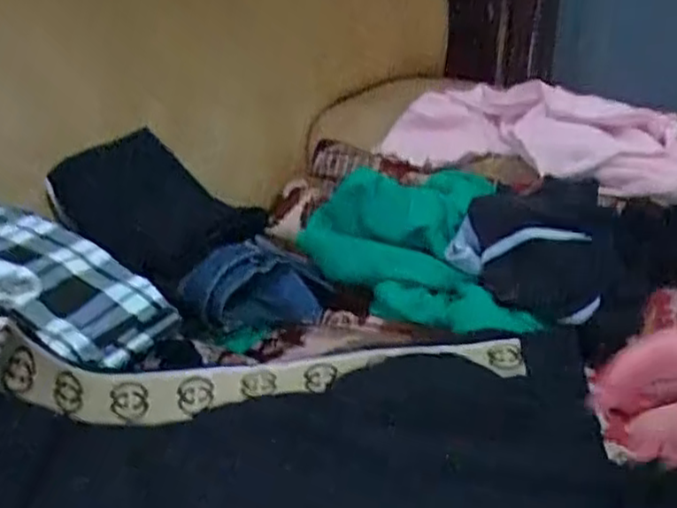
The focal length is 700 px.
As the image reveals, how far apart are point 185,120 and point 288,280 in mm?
423

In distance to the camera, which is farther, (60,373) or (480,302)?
(480,302)

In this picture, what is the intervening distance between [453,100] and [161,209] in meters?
0.506

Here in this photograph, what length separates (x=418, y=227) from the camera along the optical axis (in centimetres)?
69.9

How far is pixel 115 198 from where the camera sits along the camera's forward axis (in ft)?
2.390

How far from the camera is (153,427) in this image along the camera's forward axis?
0.528 metres

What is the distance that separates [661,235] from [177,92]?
67.1 centimetres

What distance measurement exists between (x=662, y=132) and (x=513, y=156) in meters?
0.188

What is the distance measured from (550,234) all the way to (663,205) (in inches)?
6.96

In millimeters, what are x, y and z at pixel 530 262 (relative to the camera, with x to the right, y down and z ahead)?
(184, 8, 666)

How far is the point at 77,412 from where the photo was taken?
1.666 ft

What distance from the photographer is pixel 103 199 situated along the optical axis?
73.5 cm

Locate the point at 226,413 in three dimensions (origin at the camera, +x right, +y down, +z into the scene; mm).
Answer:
(-85, 122, 541)

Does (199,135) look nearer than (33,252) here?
No

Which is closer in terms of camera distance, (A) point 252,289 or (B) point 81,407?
(B) point 81,407

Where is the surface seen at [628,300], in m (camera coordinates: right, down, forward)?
(0.286, 0.046, 0.679)

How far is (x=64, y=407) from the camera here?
1.638 feet

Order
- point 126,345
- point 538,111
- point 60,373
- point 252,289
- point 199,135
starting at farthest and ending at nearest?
point 199,135, point 538,111, point 252,289, point 126,345, point 60,373

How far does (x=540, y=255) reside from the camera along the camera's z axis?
65.7cm

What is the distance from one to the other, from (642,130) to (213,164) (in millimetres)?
604

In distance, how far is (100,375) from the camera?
539mm

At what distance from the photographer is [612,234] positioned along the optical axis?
68.5cm

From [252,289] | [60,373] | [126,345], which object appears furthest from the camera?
[252,289]
